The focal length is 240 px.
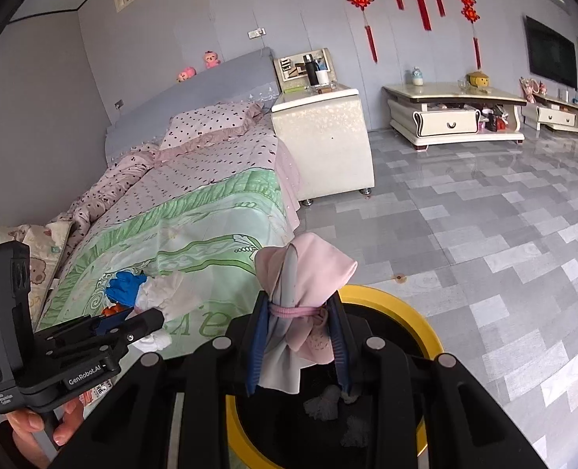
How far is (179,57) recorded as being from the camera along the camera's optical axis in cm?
173.3

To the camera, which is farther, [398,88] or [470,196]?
[398,88]

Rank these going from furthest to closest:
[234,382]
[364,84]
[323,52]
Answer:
[364,84], [323,52], [234,382]

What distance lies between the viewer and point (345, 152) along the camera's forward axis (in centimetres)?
118.7

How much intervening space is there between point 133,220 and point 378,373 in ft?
3.668

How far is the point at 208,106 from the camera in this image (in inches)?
66.08

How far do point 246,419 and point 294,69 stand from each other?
2.152m

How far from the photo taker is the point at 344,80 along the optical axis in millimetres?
1880

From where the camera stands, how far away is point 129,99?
1962 mm

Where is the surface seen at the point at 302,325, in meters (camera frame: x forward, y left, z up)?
(0.105, -0.006, -0.042)

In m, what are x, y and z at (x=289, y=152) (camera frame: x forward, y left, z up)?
(1.199, -0.001, 0.426)

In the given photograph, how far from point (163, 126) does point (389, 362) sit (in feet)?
7.723

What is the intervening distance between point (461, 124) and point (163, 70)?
9.197 ft

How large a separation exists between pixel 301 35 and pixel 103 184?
2.133m

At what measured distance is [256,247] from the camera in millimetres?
534

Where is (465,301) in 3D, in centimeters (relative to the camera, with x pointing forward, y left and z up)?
(67.7, -63.6, -24.2)

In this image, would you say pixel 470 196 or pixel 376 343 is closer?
pixel 376 343

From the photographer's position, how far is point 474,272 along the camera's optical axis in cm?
74.6

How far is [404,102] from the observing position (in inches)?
63.45

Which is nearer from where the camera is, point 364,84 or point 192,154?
point 192,154

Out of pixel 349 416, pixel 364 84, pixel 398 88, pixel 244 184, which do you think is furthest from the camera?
pixel 364 84

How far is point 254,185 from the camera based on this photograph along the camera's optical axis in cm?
72.8

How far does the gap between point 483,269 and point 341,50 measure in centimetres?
208.6
